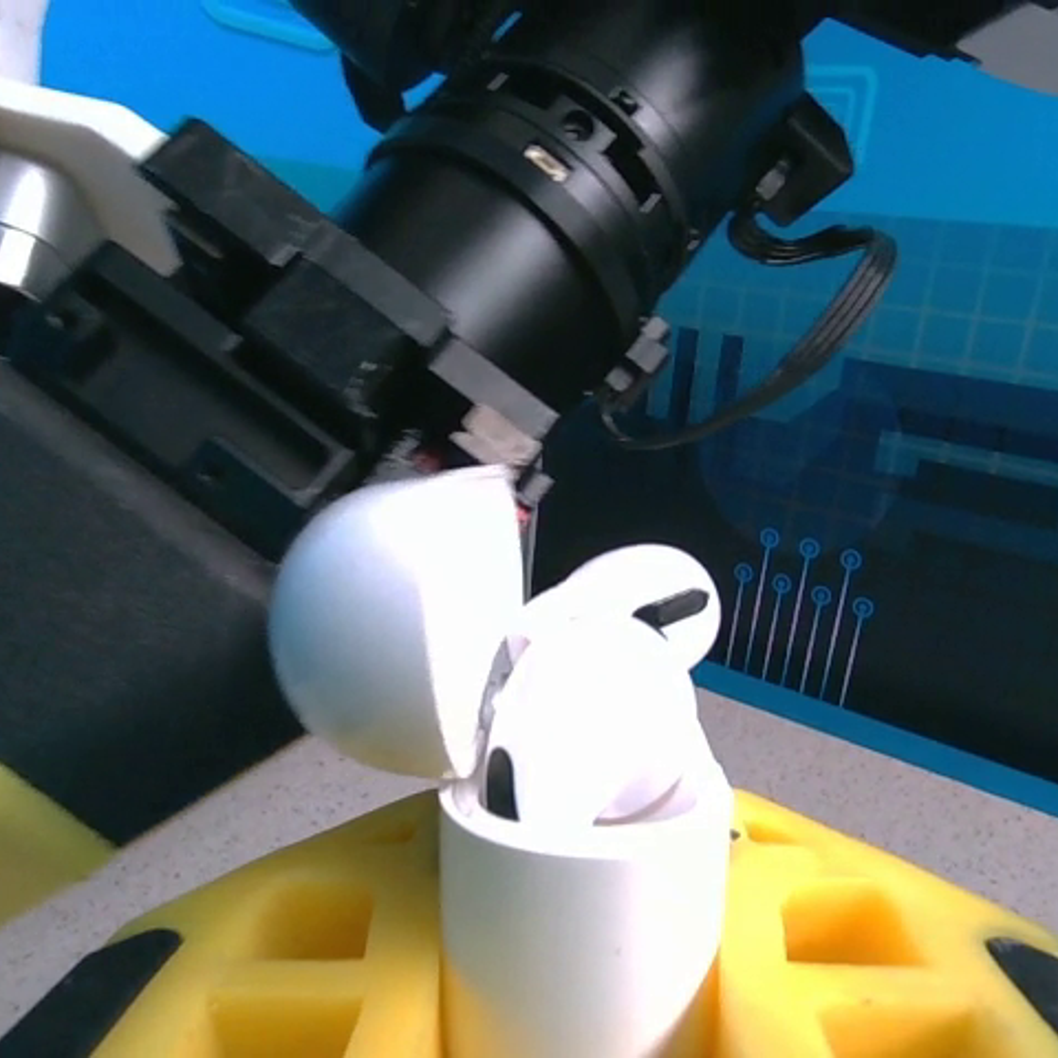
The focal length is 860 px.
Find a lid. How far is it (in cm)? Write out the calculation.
Position in the image: (397, 594)
Endpoints: (396, 483), (396, 772)
Apparent span = 772 − 483 = 289 px
Physical span ≈ 2.0 cm
Depth = focal length × physical span / apparent span = 860 × 2.0 / 289 = 6.0 cm
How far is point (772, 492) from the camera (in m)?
0.756
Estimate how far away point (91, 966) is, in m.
0.058
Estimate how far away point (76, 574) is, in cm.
9.4
